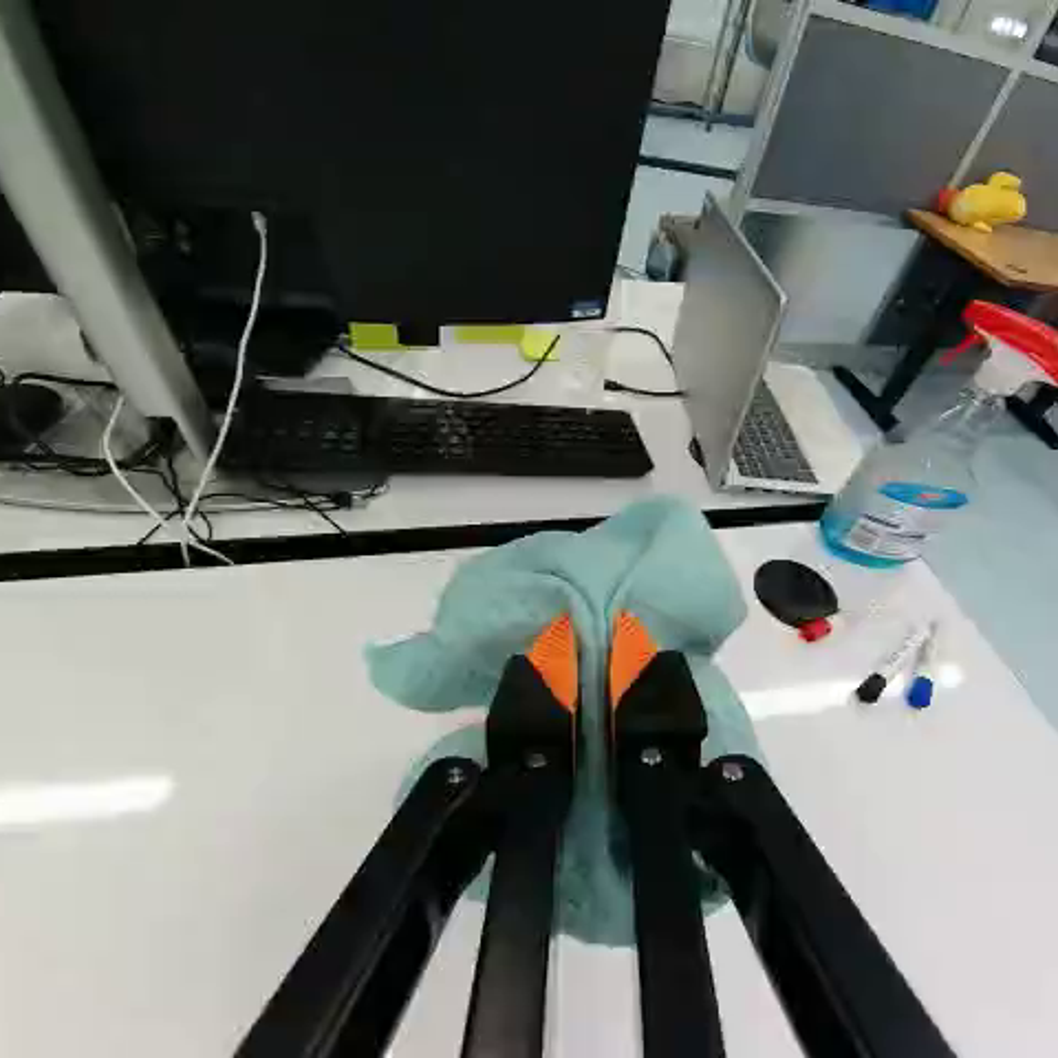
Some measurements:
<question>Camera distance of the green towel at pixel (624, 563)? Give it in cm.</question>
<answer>It's about 18.6 centimetres away.</answer>
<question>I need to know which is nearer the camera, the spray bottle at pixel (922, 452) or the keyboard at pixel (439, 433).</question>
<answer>The spray bottle, it seems.</answer>
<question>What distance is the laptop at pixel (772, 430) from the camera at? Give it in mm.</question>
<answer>It's 690 millimetres away.</answer>
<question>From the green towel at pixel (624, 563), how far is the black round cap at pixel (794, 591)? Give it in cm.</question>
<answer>Straight line: 40.7 centimetres.</answer>
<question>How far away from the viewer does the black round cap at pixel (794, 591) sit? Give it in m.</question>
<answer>Estimated at 0.540 metres.</answer>
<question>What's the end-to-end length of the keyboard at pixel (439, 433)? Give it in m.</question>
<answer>It comes to about 0.426 metres.</answer>
